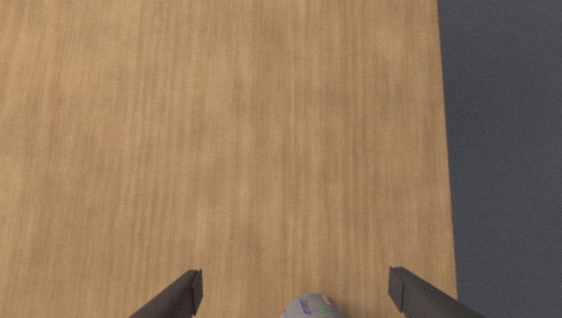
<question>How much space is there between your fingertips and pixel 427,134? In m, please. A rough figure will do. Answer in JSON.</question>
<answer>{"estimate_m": 0.25}</answer>
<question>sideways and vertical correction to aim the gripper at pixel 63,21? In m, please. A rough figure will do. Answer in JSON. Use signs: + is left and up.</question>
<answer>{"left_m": 0.25, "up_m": 0.19}</answer>
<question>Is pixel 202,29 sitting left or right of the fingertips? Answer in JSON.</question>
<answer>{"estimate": "left"}</answer>
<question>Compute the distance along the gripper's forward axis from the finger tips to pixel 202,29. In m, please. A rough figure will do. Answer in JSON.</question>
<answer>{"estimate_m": 0.22}</answer>
